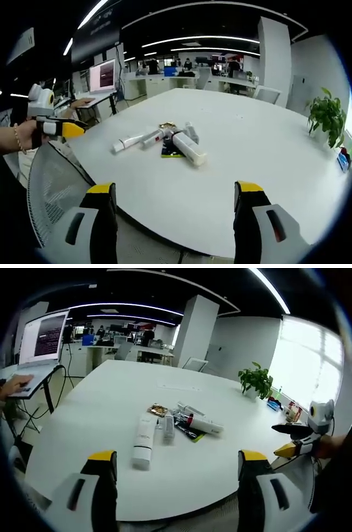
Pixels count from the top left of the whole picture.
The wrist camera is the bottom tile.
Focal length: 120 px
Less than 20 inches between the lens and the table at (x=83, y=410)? yes
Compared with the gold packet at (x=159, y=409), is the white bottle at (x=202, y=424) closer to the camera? yes
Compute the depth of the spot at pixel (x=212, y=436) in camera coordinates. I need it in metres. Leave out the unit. 0.367
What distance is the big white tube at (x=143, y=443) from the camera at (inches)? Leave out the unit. 9.6
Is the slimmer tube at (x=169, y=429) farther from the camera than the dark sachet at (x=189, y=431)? no
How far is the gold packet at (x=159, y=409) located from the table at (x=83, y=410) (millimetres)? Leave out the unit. 288
